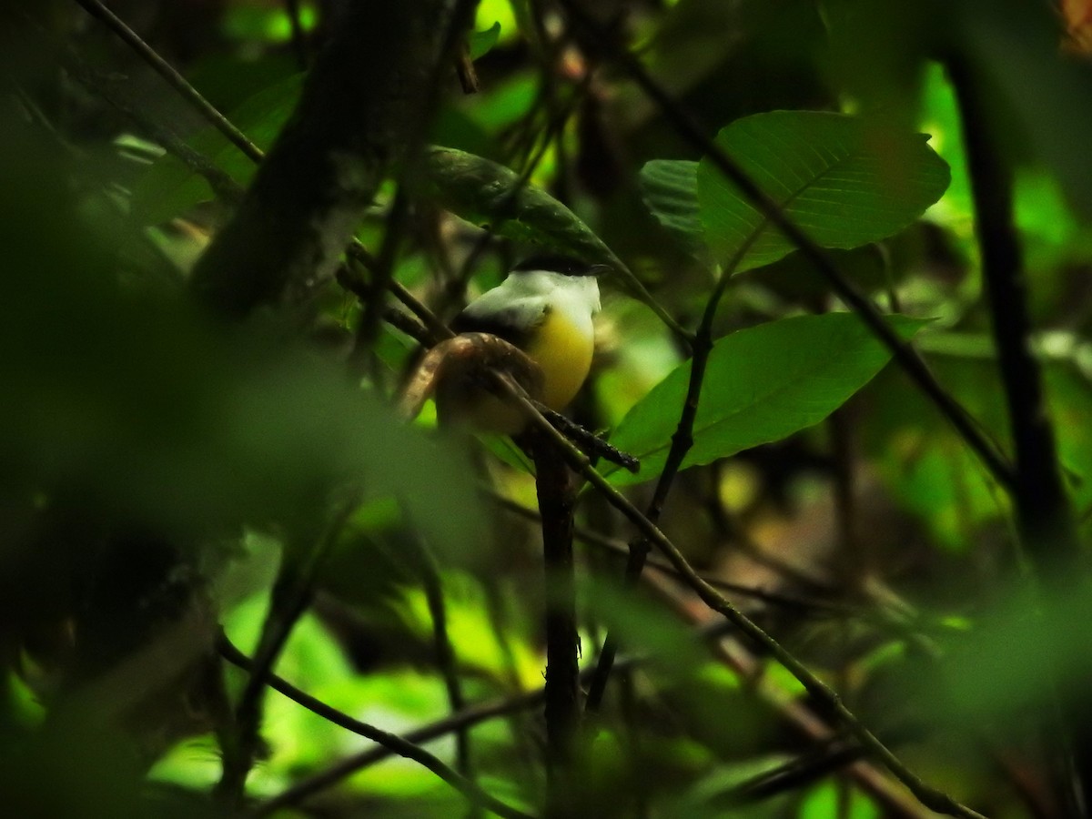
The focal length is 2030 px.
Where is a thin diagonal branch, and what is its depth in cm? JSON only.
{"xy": [672, 460], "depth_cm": 69.3}
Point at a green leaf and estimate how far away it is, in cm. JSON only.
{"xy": [757, 388], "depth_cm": 71.7}
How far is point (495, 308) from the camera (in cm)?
92.6
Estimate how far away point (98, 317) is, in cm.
44.1
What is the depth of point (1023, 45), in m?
0.47
